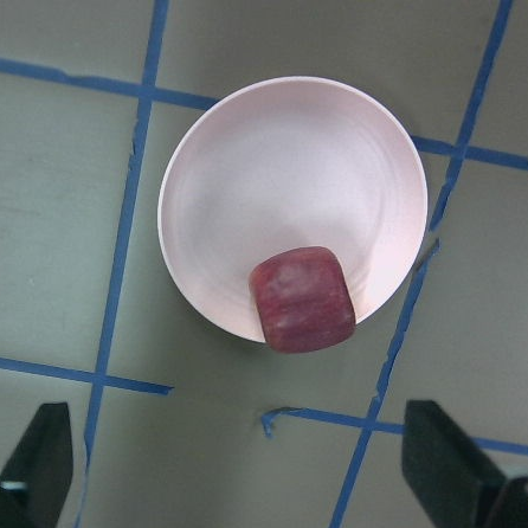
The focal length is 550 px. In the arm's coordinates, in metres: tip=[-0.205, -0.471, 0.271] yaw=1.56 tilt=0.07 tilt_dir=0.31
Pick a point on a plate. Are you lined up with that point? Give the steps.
Plate: at (295, 162)
Going straight down, the gripper lands at: (209, 233)
Offset right in the image ≈ 0.065 m
Offset up in the image ≈ 0.053 m
Image right, in the arm's axes = (cos(yaw), sin(yaw)) = (cos(1.56), sin(1.56)) = (0.011, 1.000)
Image up, in the arm's axes = (-sin(yaw), cos(yaw)) = (-1.000, 0.011)
Move = offset right × image right + offset up × image up = 0.065 × (0.011, 1.000) + 0.053 × (-1.000, 0.011) = (-0.052, 0.066) m
Goal = tip + move = (-0.205, -0.471) + (-0.052, 0.066) = (-0.257, -0.405) m
Distance to move = √((-0.052)² + 0.066²) = 0.084 m
Lined up (within 0.02 m)? 0.084 ≥ 0.02, so no
